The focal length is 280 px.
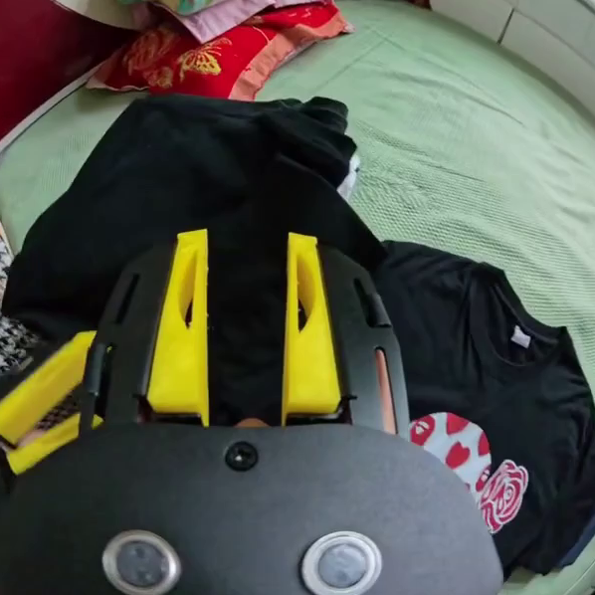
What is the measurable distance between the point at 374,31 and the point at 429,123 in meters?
0.519

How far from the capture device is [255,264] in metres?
0.263

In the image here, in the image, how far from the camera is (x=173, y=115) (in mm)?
248

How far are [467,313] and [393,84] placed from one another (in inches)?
21.92

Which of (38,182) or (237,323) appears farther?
(38,182)

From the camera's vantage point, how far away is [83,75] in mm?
418

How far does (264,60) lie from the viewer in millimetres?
463

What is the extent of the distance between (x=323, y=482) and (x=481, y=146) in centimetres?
68.3

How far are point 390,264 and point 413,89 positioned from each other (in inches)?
20.05

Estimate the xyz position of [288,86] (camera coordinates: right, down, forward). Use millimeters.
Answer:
(-6, -468, 508)

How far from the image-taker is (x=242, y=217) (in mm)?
257

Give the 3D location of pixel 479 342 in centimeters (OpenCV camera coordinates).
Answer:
(26.1, 7.3, 36.1)

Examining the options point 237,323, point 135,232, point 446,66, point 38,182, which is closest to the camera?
point 135,232

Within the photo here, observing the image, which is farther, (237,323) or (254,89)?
(254,89)

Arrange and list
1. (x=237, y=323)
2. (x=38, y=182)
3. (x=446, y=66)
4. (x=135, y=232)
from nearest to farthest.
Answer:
(x=135, y=232)
(x=237, y=323)
(x=38, y=182)
(x=446, y=66)

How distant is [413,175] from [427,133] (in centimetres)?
14.3

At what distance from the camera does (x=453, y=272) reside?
0.381 metres

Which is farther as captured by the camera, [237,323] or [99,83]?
[99,83]

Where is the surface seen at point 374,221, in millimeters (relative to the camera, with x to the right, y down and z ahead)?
(117, -109, 400)

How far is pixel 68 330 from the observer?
21.6 centimetres

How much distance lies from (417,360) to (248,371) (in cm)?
21.4

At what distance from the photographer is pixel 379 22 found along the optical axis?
2.194 ft

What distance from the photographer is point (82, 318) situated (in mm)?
224
